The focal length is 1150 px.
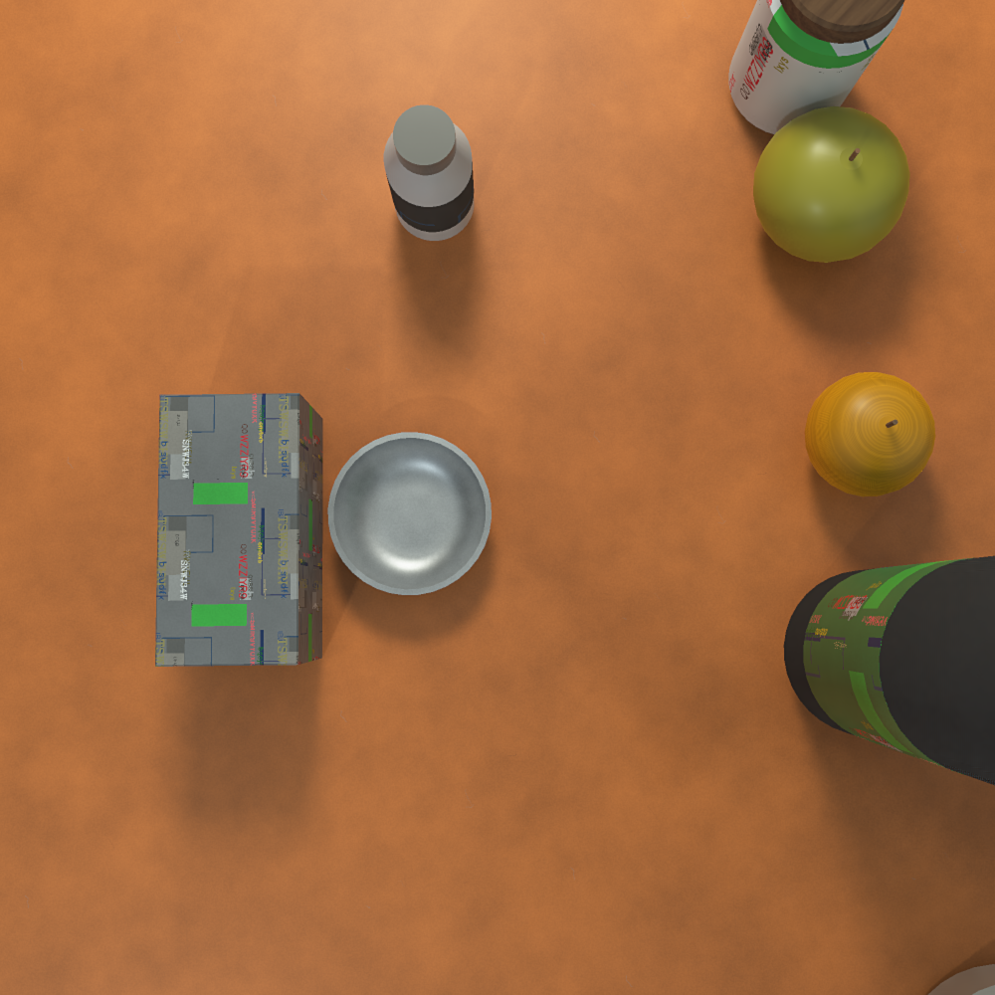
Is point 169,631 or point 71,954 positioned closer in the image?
point 169,631

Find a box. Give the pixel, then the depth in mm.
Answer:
[239, 530], 546 mm

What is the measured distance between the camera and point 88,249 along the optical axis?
638 mm

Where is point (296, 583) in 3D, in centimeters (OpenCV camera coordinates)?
(-9.5, 4.1, 54.4)

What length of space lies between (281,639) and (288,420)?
10.4 centimetres

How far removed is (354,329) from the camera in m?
0.634

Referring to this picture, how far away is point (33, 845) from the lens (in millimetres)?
607

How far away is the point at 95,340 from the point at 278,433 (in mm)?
153

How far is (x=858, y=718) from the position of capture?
1.692 ft

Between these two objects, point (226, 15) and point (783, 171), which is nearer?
point (783, 171)

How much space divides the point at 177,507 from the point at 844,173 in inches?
14.31

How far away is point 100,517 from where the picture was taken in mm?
624

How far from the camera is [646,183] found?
25.27 inches

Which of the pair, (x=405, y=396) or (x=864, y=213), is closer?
(x=864, y=213)

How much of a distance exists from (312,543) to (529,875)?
208mm

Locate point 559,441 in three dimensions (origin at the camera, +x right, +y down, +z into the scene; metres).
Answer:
(0.034, -0.031, 0.628)

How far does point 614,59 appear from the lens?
2.129ft

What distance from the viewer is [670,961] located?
60.1 centimetres
